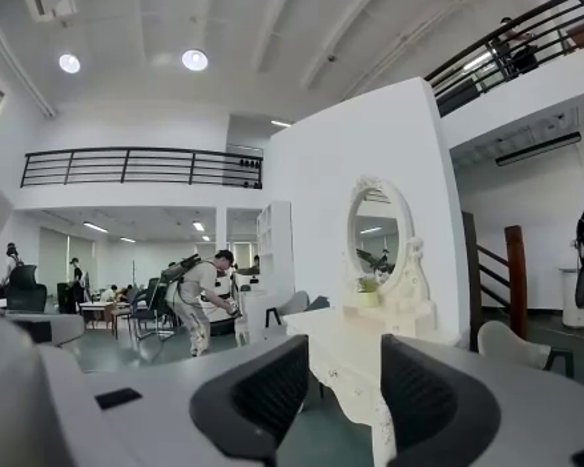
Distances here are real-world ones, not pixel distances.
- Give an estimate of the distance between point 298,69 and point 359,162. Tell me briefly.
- The distance is about 5.15 m.
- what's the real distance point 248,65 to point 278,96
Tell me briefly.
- That's roughly 1.16 m.
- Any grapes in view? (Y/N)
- N.
